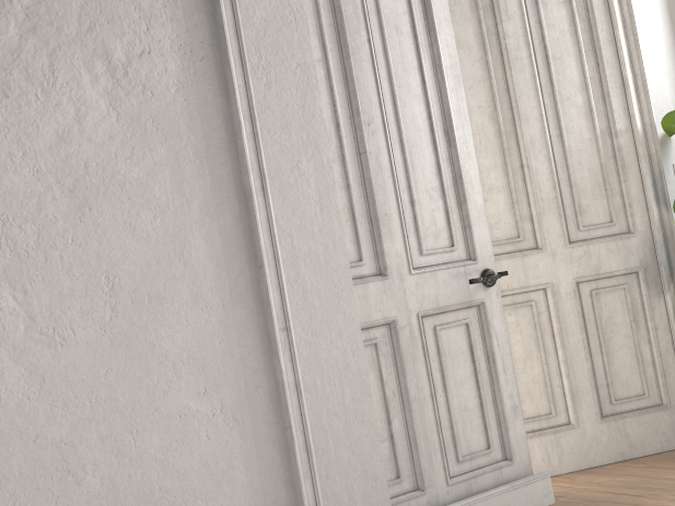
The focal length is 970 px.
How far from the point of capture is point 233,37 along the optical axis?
3.56 metres

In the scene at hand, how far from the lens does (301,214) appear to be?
11.9ft

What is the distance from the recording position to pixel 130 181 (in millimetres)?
3257

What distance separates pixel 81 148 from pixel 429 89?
1611 mm

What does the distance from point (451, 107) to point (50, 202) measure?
183cm

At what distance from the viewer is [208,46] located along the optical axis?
11.5ft

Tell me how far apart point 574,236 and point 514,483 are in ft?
4.34

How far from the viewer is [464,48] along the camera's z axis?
471 cm

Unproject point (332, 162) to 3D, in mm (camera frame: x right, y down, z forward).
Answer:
(-22, -356, 3799)

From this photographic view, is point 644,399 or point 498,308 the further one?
point 644,399

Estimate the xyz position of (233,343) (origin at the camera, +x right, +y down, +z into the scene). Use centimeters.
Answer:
(-37, 32, 341)

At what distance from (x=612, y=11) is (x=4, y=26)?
3054mm

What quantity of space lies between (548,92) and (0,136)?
277 cm

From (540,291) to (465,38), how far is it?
1278 mm

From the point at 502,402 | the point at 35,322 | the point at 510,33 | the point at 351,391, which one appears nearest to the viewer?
the point at 35,322

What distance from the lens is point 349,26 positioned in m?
3.91

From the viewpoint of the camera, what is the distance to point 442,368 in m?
3.98

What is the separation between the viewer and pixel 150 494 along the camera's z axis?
3.16m

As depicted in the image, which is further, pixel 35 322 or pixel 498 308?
pixel 498 308

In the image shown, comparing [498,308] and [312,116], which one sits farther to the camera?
[498,308]

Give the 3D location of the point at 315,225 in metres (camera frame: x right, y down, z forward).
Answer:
(-0.08, -0.10, 3.67)

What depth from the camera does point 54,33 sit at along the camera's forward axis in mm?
3167

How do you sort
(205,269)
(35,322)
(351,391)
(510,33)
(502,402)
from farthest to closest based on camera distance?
1. (510,33)
2. (502,402)
3. (351,391)
4. (205,269)
5. (35,322)
